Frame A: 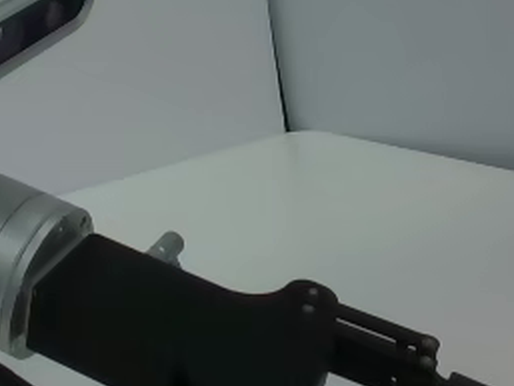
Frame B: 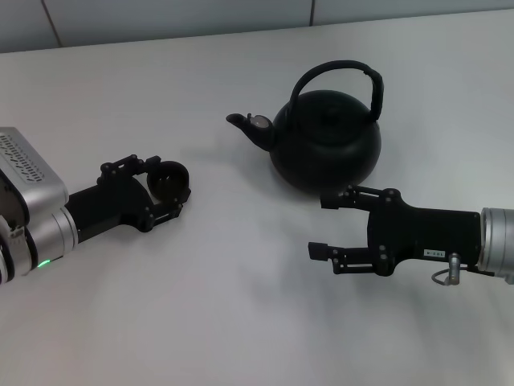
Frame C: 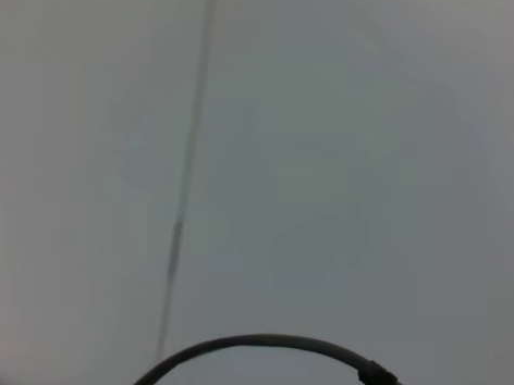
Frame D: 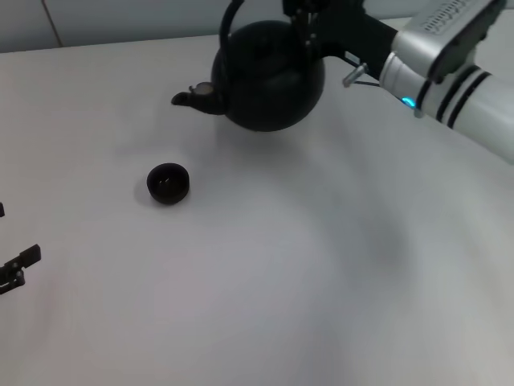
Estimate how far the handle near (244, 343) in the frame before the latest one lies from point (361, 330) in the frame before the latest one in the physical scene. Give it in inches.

3.9

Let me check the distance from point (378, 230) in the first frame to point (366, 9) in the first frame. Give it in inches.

8.7

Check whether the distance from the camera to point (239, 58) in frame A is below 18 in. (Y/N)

N

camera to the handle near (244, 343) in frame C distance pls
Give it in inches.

18.5

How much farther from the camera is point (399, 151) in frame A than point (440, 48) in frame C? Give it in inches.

19.2

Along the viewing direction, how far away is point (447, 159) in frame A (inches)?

32.8

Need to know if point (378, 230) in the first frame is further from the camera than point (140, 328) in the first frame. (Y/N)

Y

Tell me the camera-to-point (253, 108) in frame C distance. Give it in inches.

18.5

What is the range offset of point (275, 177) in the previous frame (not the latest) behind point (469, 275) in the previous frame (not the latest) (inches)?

3.6

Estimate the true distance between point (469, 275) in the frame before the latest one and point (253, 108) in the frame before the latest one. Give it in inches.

7.6

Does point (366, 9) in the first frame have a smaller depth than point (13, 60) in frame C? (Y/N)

N

